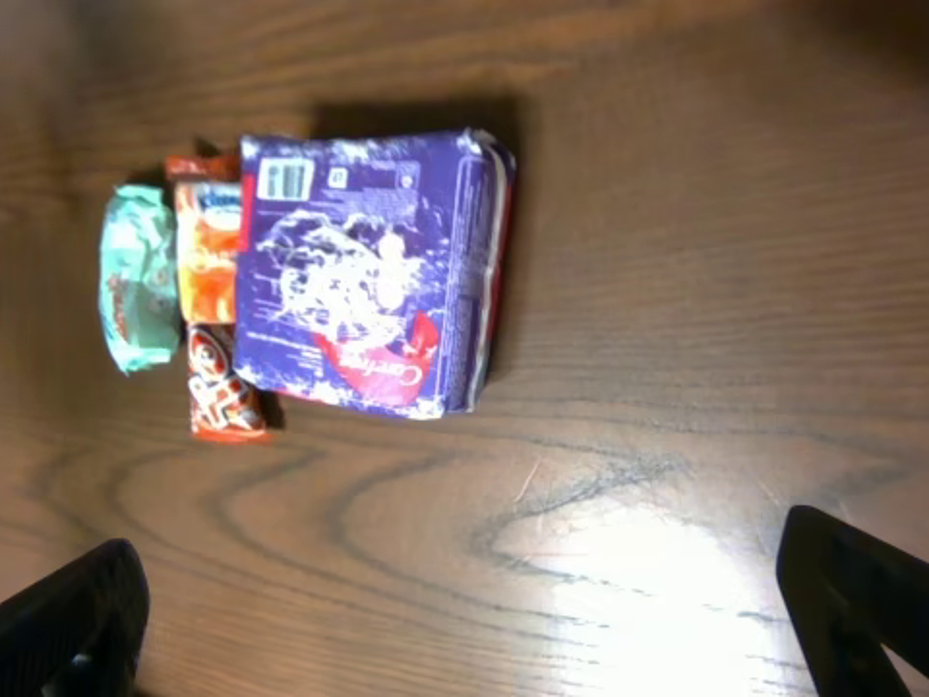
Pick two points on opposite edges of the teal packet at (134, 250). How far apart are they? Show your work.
Actual size ~ 11.2 cm
Edge pixels: (131, 186), (142, 367)
Size in pixels = sqrt((142 - 131)**2 + (367 - 186)**2) = 181 px
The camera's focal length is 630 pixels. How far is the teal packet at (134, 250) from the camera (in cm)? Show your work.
Depth = focal length * actual size / size in pixels = 630 * 11.2 / 181 = 39.0 cm
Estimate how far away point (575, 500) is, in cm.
29.7
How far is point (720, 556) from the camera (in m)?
0.269
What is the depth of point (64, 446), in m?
0.484
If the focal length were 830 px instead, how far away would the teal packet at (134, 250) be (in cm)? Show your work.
Depth = focal length * actual size / size in pixels = 830 * 11.2 / 181 = 51.4 cm
